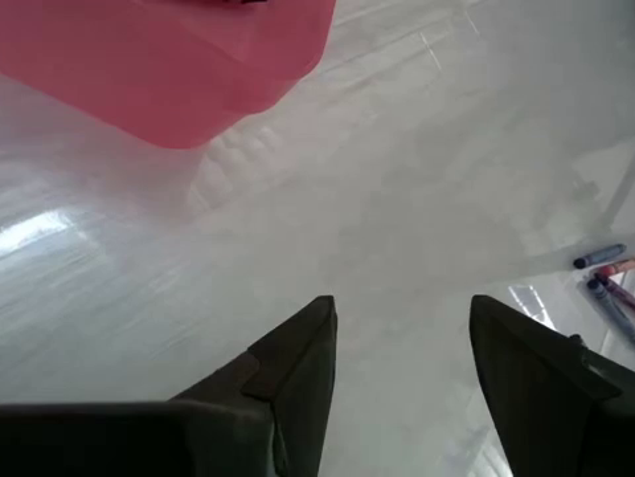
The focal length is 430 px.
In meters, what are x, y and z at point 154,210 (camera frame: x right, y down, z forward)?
(-0.055, -0.010, 0.153)

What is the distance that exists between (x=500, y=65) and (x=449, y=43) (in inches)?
2.56

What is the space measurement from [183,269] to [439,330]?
12.9 cm

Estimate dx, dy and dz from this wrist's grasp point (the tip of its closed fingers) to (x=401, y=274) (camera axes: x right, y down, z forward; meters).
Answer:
(0.019, -0.003, 0.098)

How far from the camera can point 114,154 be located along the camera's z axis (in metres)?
0.15

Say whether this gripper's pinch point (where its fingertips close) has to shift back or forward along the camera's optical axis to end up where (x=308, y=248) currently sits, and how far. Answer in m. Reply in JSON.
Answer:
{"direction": "forward", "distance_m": 0.072}

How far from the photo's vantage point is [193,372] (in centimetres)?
14.9

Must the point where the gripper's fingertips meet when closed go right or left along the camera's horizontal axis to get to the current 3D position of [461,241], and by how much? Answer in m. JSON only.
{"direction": "right", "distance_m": 0.061}

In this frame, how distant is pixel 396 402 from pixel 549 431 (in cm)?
12.8

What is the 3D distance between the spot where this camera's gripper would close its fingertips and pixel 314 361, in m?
0.04

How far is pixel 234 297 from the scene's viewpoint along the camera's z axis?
15.9cm

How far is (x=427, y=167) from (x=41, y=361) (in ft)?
0.63

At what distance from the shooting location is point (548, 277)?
0.952 feet

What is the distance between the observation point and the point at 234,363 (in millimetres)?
72

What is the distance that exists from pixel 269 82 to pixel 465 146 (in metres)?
0.19

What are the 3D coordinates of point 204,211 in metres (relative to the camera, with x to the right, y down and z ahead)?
(-0.040, -0.010, 0.160)

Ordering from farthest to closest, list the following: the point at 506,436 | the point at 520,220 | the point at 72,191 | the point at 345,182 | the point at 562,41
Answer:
1. the point at 562,41
2. the point at 520,220
3. the point at 345,182
4. the point at 72,191
5. the point at 506,436

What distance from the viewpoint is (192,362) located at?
0.486 ft

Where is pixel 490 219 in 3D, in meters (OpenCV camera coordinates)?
(0.110, -0.012, 0.262)

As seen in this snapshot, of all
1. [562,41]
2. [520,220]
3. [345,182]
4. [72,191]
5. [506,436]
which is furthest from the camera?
[562,41]

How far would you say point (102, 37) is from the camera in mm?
114

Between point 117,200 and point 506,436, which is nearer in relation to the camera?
point 506,436

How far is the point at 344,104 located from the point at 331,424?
14.4 centimetres

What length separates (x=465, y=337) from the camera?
0.22 metres

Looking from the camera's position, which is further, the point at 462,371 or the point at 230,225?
the point at 462,371

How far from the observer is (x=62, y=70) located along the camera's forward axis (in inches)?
5.28
